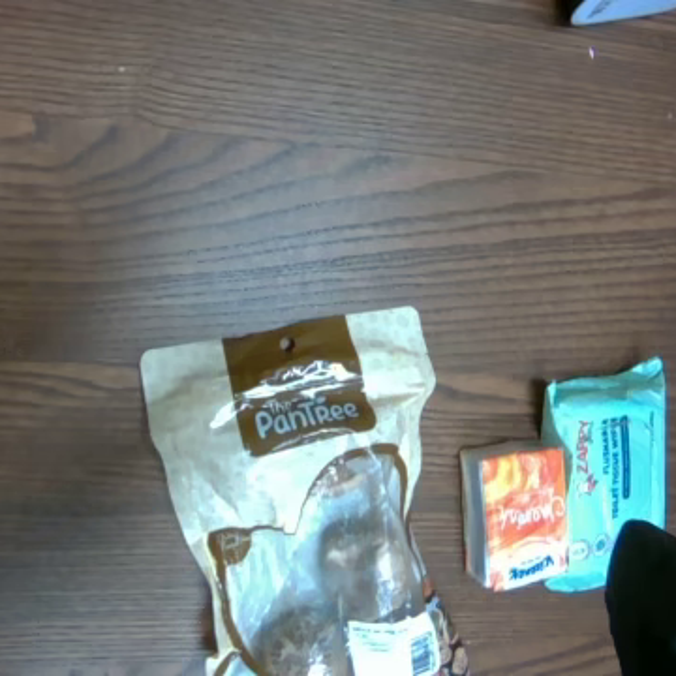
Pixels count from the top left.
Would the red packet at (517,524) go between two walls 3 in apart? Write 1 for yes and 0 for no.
1
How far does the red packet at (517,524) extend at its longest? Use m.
0.079 m
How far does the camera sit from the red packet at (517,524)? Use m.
0.334 m
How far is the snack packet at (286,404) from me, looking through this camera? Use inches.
12.2 in
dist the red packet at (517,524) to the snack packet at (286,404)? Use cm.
14.7 cm
